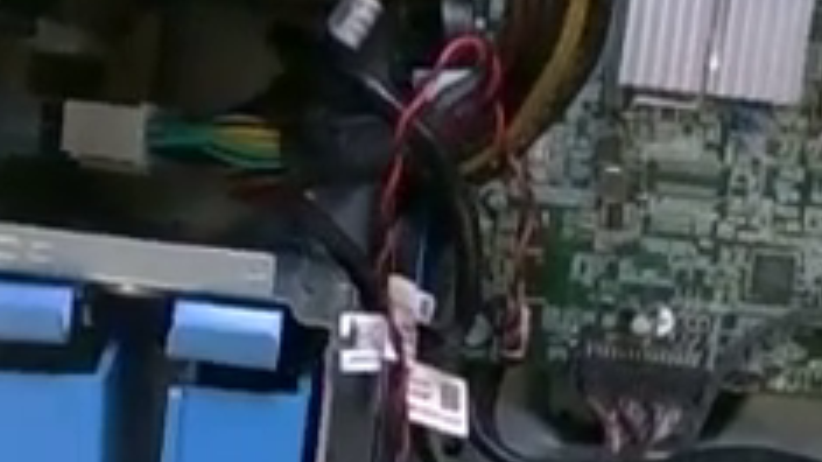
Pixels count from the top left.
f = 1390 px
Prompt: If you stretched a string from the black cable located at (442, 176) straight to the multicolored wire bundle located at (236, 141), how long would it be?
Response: approx. 4.2 centimetres

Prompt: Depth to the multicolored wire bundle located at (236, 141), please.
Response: approx. 27.7 centimetres

